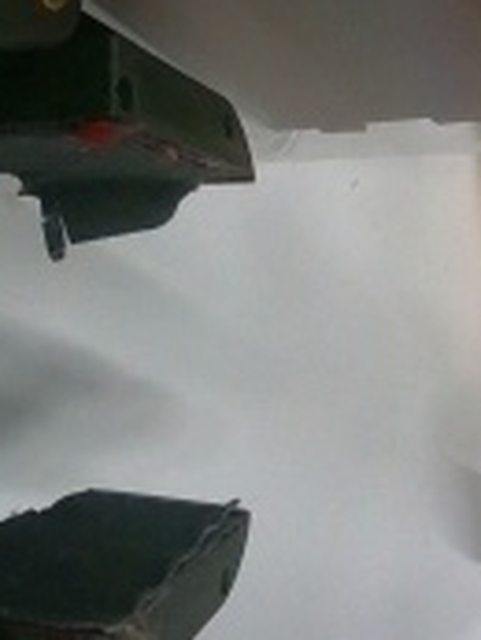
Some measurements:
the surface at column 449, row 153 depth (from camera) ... 7.0 in
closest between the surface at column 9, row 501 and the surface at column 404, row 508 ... the surface at column 9, row 501
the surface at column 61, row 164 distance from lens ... 3.1 in
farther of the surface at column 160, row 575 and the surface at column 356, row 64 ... the surface at column 356, row 64
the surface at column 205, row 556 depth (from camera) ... 3.4 in
